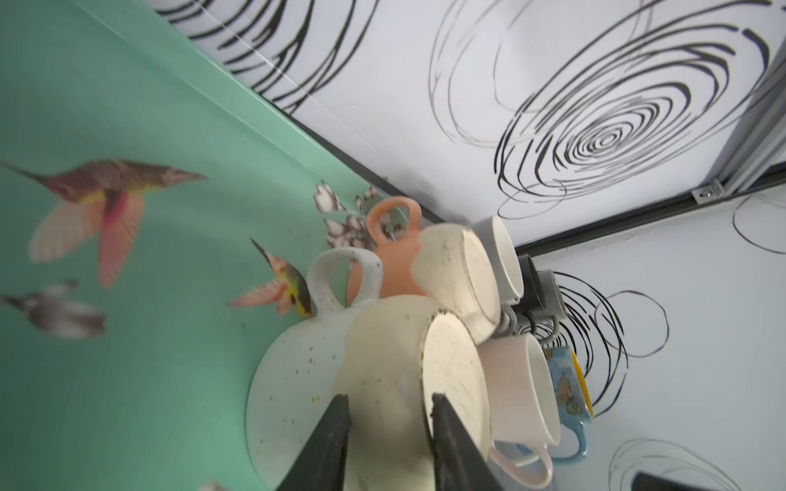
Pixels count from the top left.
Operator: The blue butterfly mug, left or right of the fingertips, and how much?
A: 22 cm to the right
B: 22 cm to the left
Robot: A: 22 cm to the right
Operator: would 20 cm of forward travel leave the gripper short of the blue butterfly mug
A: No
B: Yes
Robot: A: No
